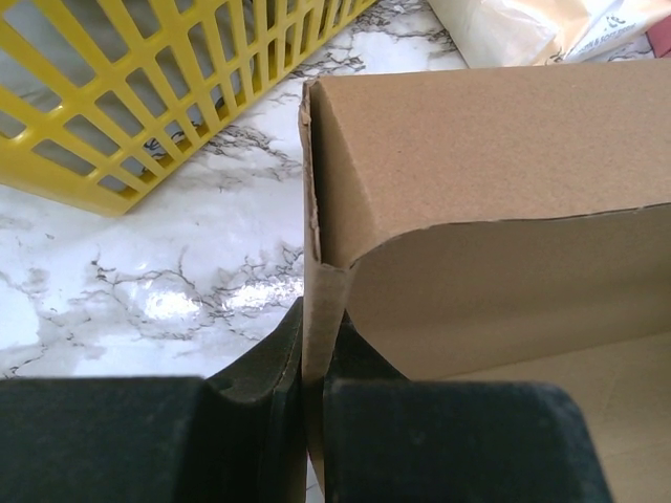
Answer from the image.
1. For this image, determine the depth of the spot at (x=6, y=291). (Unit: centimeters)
Estimated at 24.7 cm.
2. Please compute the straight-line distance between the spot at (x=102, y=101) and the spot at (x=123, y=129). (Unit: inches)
Close to 0.9 in.
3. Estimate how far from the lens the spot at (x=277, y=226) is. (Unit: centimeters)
The camera is 26.6 cm from the spot at (x=277, y=226).
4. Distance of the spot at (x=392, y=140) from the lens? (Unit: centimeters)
8.1 cm from the camera.
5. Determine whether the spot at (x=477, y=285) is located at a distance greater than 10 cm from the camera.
yes
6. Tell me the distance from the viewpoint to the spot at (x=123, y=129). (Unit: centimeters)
18.7 cm or so.
